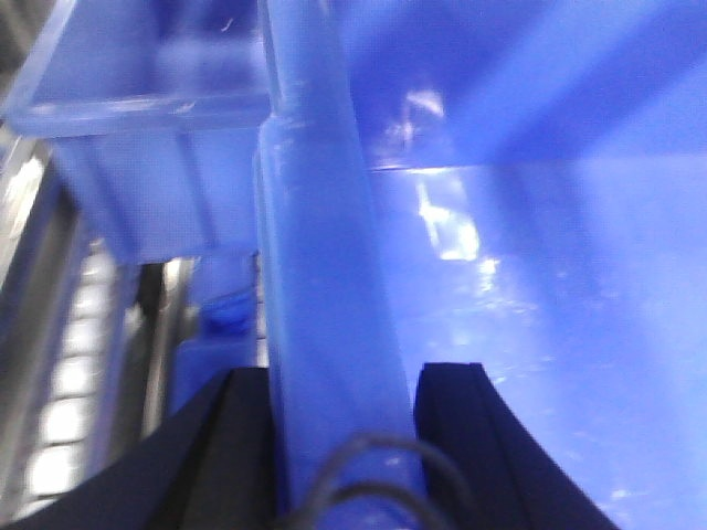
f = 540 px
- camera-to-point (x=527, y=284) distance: 30.1 centimetres
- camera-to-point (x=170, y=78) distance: 72.0 centimetres
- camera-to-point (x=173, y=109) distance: 36.3 centimetres
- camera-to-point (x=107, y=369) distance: 47.5 centimetres
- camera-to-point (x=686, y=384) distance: 27.4 centimetres
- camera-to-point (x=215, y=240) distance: 47.7 centimetres
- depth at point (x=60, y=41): 40.6 centimetres
